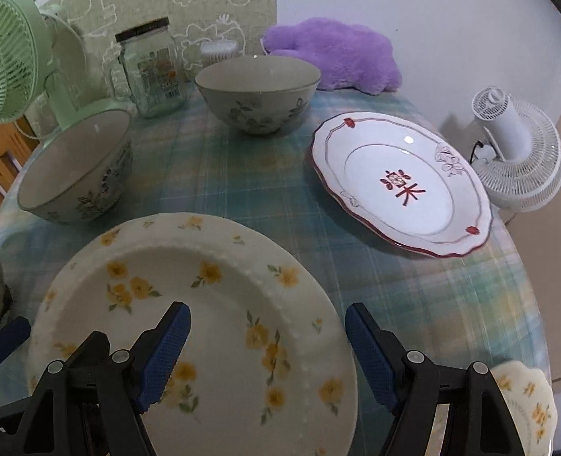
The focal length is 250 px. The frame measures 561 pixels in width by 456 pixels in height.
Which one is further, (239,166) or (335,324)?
(239,166)

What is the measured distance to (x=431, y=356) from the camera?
12.8 cm

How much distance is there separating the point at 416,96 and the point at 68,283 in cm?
65.8

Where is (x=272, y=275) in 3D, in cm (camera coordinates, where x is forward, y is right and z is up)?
(12.7, -0.4, -2.4)

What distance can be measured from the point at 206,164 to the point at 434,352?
0.25 metres

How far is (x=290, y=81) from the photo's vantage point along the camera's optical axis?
9.53 inches

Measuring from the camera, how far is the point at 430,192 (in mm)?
207

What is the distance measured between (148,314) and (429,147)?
29.8cm

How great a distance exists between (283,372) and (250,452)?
0.05 metres

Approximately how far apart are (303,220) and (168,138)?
191 millimetres

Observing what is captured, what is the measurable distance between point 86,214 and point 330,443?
0.22 m

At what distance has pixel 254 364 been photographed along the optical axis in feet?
0.39

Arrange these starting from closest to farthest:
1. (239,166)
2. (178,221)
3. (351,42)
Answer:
1. (178,221)
2. (239,166)
3. (351,42)

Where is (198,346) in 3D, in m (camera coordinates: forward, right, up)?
(0.125, -0.047, -0.068)

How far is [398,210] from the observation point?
0.630 feet

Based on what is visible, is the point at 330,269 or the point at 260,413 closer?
the point at 260,413

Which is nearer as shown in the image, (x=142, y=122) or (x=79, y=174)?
(x=79, y=174)

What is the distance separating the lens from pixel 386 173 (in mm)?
218

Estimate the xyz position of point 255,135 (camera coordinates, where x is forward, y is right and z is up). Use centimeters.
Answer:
(25.5, -2.7, 10.1)

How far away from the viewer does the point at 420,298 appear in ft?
0.50

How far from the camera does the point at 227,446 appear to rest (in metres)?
0.09

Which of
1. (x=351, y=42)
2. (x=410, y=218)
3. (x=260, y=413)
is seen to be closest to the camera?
(x=260, y=413)

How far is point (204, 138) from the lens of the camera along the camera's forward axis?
0.834 feet
